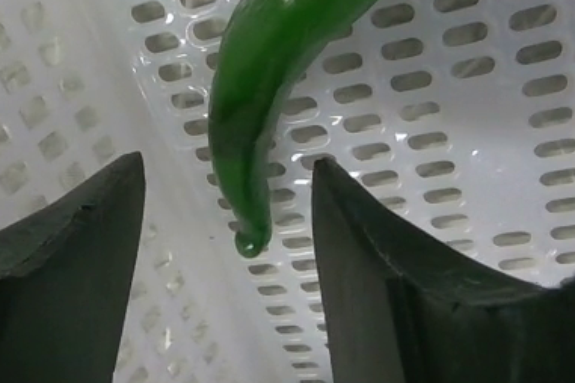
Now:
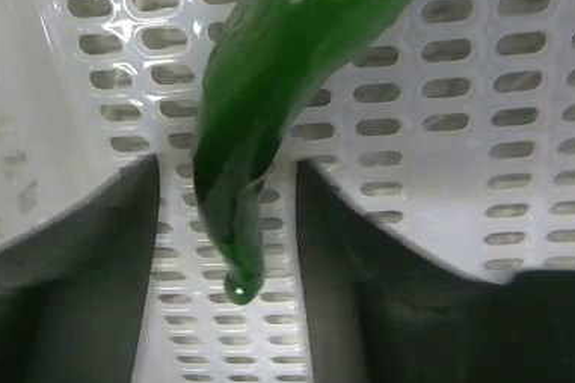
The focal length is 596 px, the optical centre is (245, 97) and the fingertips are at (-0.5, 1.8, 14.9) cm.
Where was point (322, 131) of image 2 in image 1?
[360, 92]
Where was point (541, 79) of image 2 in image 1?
[555, 12]
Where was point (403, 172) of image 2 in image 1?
[445, 121]
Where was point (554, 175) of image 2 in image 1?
out of view
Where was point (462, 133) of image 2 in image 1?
[491, 76]
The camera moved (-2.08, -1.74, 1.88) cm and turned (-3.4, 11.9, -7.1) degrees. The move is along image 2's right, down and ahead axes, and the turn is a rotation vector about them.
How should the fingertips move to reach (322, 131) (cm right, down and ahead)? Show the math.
Match in image 1: (360, 92)
Lens distortion: small
Without the rotation = (360, 92) rotated by (3.4, -11.9, 7.1) degrees = (237, 63)
Disparity in x = 237 − 322 = -85 px
Pixels from centre = 237 − 245 = -8 px
Depth = (focal length × move right − pixels from centre × move ahead) ÷ disparity = (596 × (-2.08) − (-8) × 1.88) ÷ (-85) = (-1239.68 − (-15.04)) ÷ (-85) = -1224.64 ÷ (-85) = 14.4 cm
Right of the camera = (x − centre x) × depth ÷ focal length = (322 − 245) × 14.4 ÷ 596 = 1.9 cm
Down from the camera = (y − centre y) × depth ÷ focal length = (131 − 97) × 14.4 ÷ 596 = 0.8 cm
Offset = (right, down, depth) − fingertips = (1.9, 0.8, 14.4) − (-0.5, 1.8, 14.9) = (2.4, -1.0, -0.5) cm
If I closed now, would that point be between the fingertips? maybe
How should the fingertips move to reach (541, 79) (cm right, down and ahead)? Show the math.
Match in image 1: (555, 12)
Lens distortion: small
Without the rotation = (555, 12) rotated by (3.4, -11.9, 7.1) degrees = (423, 13)
Disparity in x = 423 − 541 = -118 px
Pixels from centre = 423 − 245 = 178 px
Depth = (focal length × move right − pixels from centre × move ahead) ÷ disparity = (596 × (-2.08) − 178 × 1.88) ÷ (-118) = (-1239.68 − 334.64) ÷ (-118) = -1574.32 ÷ (-118) = 13.3 cm
Right of the camera = (x − centre x) × depth ÷ focal length = (541 − 245) × 13.3 ÷ 596 = 6.6 cm
Down from the camera = (y − centre y) × depth ÷ focal length = (79 − 97) × 13.3 ÷ 596 = -0.4 cm
Offset = (right, down, depth) − fingertips = (6.6, -0.4, 13.3) − (-0.5, 1.8, 14.9) = (7.1, -2.2, -1.6) cm
If I closed now, would that point be between the fingertips? no
